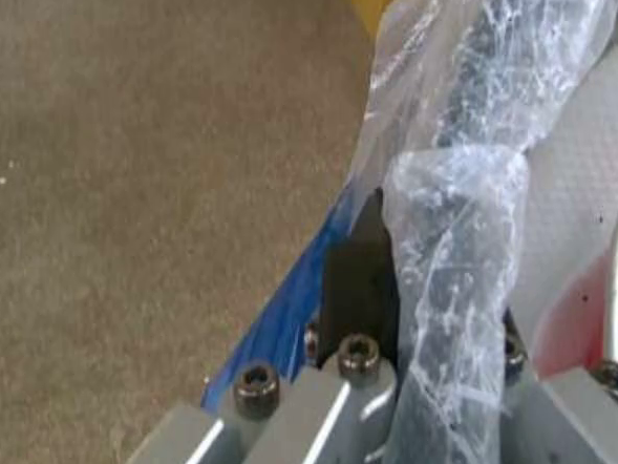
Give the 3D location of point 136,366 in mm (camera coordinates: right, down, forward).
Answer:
(-153, 91, 470)

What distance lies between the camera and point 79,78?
0.671 m

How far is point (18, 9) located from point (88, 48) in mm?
130

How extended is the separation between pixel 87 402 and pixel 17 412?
57 mm

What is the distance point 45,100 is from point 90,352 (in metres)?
0.294

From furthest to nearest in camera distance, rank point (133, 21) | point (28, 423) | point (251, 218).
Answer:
point (133, 21)
point (251, 218)
point (28, 423)

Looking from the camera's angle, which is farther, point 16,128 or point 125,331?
point 16,128

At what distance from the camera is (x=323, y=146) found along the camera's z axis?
62.7 cm

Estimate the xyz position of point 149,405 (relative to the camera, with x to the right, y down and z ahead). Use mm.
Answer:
(-137, 113, 451)

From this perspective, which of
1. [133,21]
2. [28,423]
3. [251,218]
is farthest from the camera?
[133,21]

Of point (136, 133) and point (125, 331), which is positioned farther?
point (136, 133)

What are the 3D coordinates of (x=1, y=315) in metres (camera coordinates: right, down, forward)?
(-0.285, 0.058, 0.493)

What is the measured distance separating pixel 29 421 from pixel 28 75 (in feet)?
1.218

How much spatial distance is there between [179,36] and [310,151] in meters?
0.247

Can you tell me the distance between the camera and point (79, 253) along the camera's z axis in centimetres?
53.1

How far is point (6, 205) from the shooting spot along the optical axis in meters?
0.560

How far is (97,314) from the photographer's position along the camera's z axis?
0.496 meters

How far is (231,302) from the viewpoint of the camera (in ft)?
1.668

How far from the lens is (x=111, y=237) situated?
1.778ft

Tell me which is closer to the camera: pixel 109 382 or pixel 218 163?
pixel 109 382

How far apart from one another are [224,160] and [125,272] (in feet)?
0.494

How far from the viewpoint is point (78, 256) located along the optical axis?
53.0cm

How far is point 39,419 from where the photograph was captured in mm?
443
